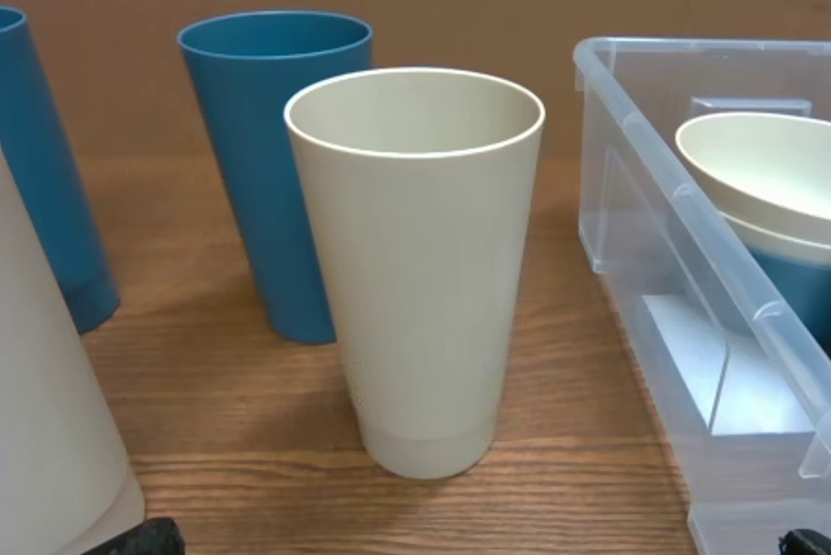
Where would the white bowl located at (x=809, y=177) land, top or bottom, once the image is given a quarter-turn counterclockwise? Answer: top
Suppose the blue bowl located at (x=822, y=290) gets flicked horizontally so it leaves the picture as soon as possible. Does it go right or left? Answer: right
